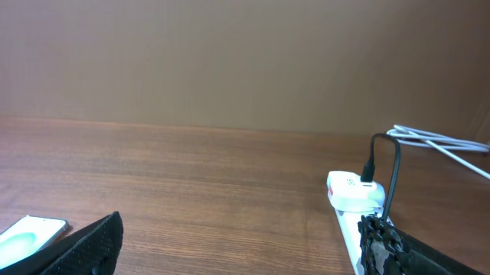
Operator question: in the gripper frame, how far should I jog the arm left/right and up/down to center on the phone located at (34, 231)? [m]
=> Move the gripper 0.267 m to the left and 0.170 m down.
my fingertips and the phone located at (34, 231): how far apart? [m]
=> I estimate 0.355 m.
